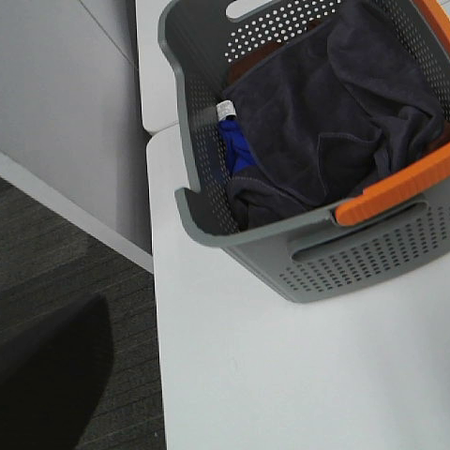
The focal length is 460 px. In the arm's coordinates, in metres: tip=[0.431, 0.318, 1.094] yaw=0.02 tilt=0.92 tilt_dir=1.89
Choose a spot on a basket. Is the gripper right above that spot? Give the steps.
Basket: at (349, 244)
Going straight down, the gripper lands at: (430, 423)
Gap right in the image ≈ -0.036 m
Gap up in the image ≈ 0.129 m
Image right, in the arm's axes = (cos(yaw), sin(yaw)) = (cos(0.02), sin(0.02)) = (1.000, 0.020)
Image up, in the arm's axes = (-sin(yaw), cos(yaw)) = (-0.020, 1.000)
Move = gap right × image right + gap up × image up = -0.036 × (1.000, 0.020) + 0.129 × (-0.020, 1.000) = (-0.039, 0.128) m
Goal = tip + move = (0.431, 0.318) + (-0.039, 0.128) = (0.392, 0.446) m
Distance to move = √((-0.039)² + 0.128²) = 0.134 m
Lined up (within 0.02 m)? 0.134 ≥ 0.02, so no
